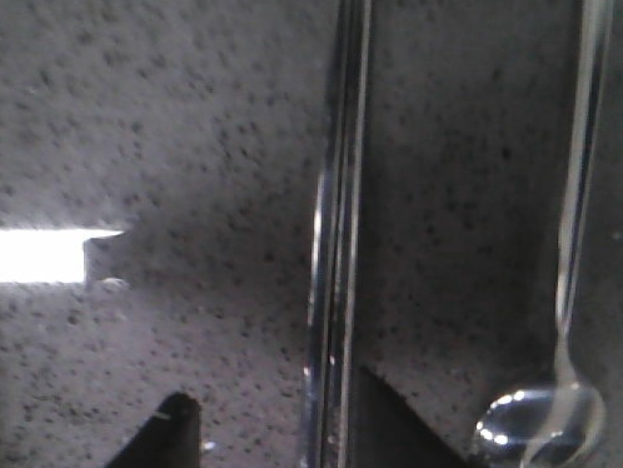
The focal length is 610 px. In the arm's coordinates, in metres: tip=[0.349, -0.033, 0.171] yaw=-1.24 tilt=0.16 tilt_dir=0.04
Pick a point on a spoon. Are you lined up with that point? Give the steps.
Spoon: at (539, 431)
Going straight down, the gripper lands at: (273, 340)
Offset right in the image ~ 0.077 m
Offset up in the image ~ -0.032 m
Image right, in the arm's axes = (cos(yaw), sin(yaw)) = (cos(-1.24), sin(-1.24)) = (0.325, -0.946)
Image up, in the arm's axes = (-sin(yaw), cos(yaw)) = (0.946, 0.325)
Move = offset right * image right + offset up * image up = 0.077 * (0.325, -0.946) + (-0.032) * (0.946, 0.325) = (-0.005, -0.083) m
Goal = tip + move = (0.349, -0.033) + (-0.005, -0.083) = (0.344, -0.116) m
Length of the move = sqrt((-0.005)**2 + (-0.083)**2) = 0.083 m
Lined up (within 0.02 m)? 0.083 >= 0.02, so no
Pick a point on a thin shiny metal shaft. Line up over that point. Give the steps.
Thin shiny metal shaft: at (330, 313)
Going straight down, the gripper lands at: (273, 340)
Offset right in the image ~ 0.015 m
Offset up in the image ~ 0.007 m
Image right, in the arm's axes = (cos(yaw), sin(yaw)) = (cos(-1.24), sin(-1.24)) = (0.325, -0.946)
Image up, in the arm's axes = (-sin(yaw), cos(yaw)) = (0.946, 0.325)
Move = offset right * image right + offset up * image up = 0.015 * (0.325, -0.946) + 0.007 * (0.946, 0.325) = (0.011, -0.012) m
Goal = tip + move = (0.349, -0.033) + (0.011, -0.012) = (0.360, -0.045) m
Length of the move = sqrt(0.011**2 + (-0.012)**2) = 0.016 m
Already lined up (within 0.02 m)? 0.016 < 0.02, so yes
